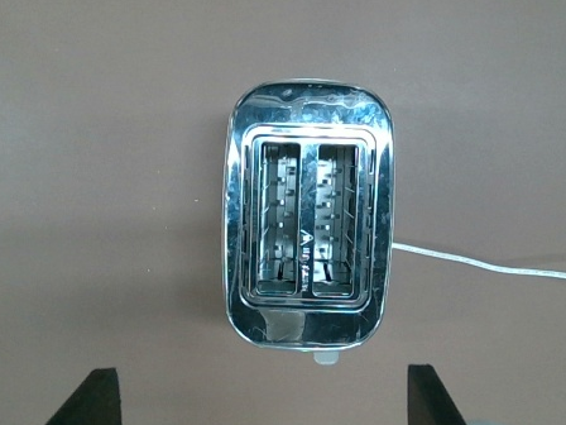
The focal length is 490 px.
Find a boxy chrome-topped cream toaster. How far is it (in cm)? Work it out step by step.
Location: (307, 227)
Endpoints: (308, 80), (308, 349)
Size in pixels = 349 − 80 = 269 px
True size ≈ 24.5 cm
Distance = focal length × true size ÷ size in pixels = 490 × 24.5 ÷ 269 = 44.6 cm
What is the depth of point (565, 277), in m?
0.626
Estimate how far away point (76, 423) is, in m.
0.120
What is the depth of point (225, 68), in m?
0.612
